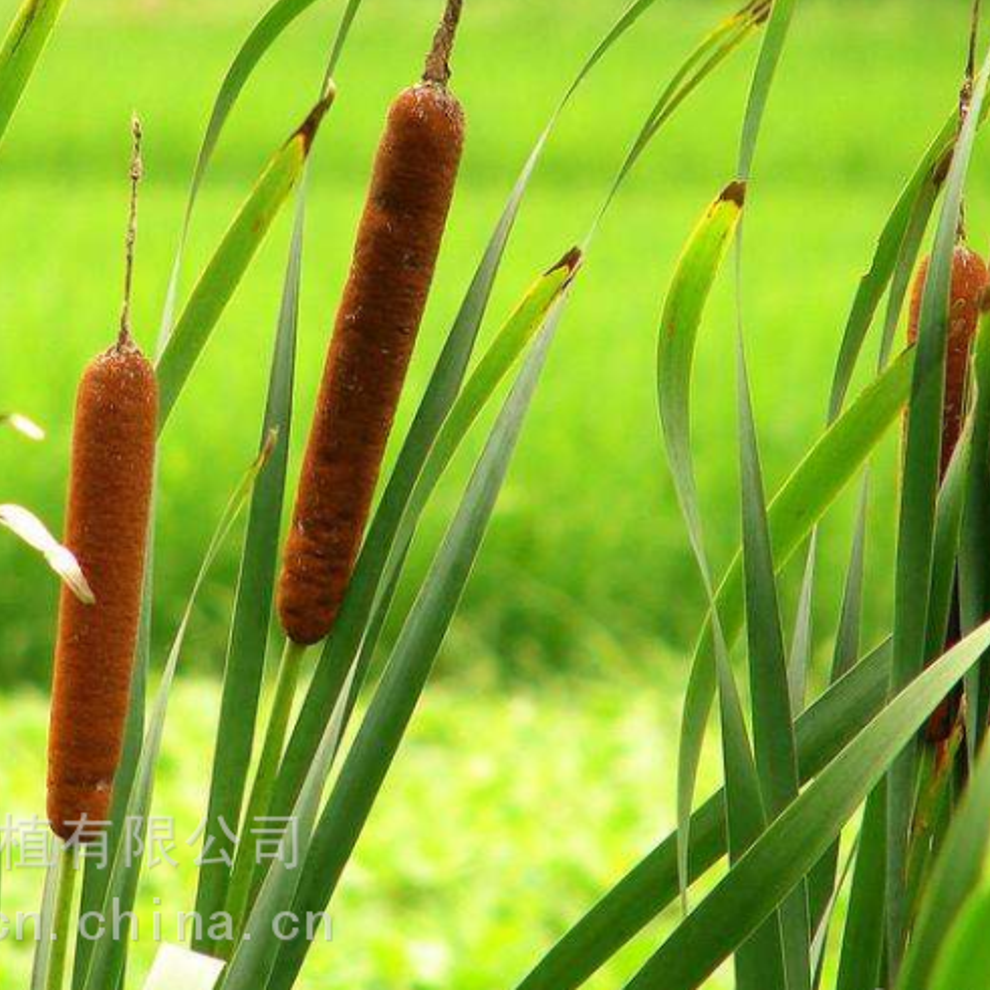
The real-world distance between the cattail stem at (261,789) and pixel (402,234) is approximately 17.6cm.
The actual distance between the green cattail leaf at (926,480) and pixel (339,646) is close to 18.5cm.
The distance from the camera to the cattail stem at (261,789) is 76.3cm.
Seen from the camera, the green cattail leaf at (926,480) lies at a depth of 72.6cm.
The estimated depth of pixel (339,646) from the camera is 77.1cm.
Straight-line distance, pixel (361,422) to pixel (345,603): 5.8cm.
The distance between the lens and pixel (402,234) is 74.2cm.
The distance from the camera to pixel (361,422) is 75.6cm.
